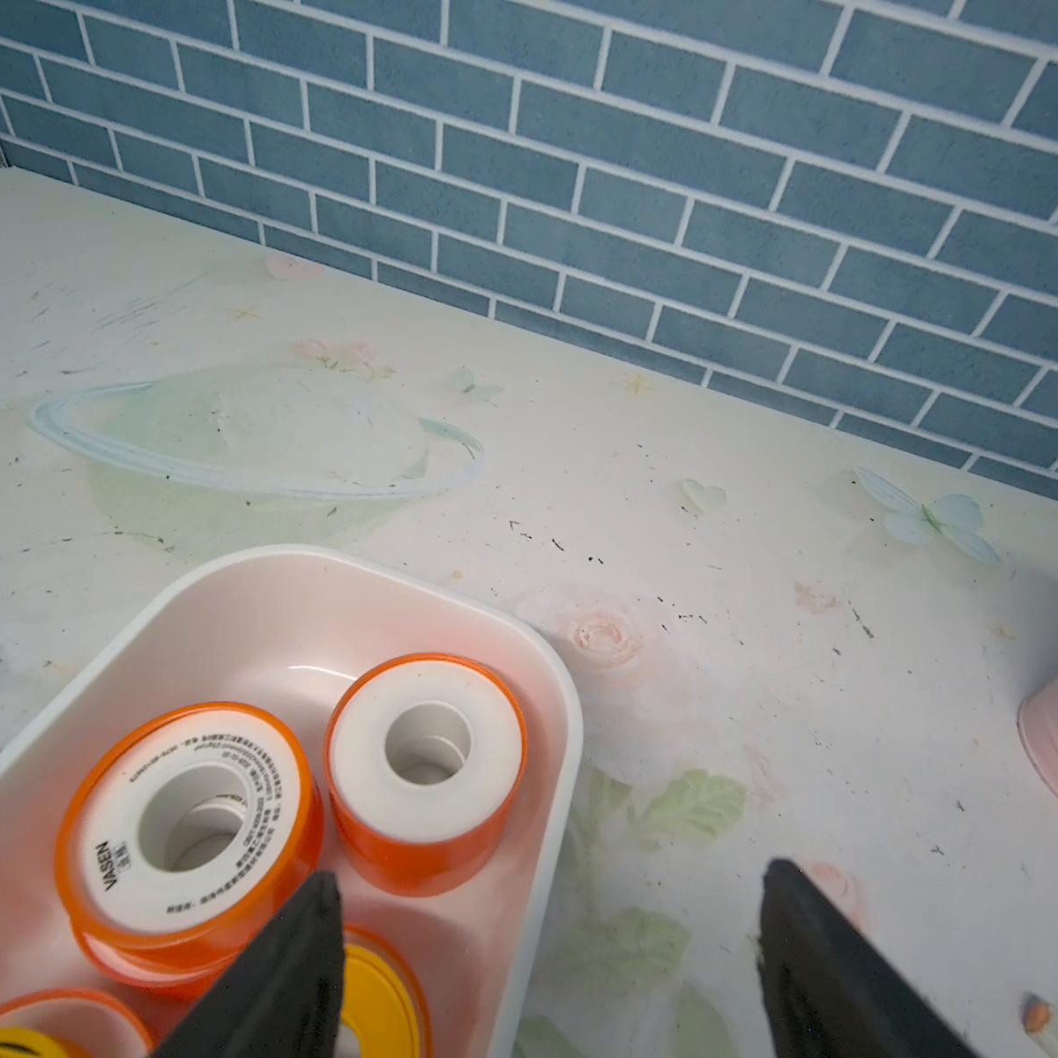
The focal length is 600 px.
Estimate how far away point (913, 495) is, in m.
0.489
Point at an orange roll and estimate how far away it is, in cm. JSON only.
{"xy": [424, 751], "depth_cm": 24.5}
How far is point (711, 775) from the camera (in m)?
0.289
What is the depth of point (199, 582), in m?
0.231
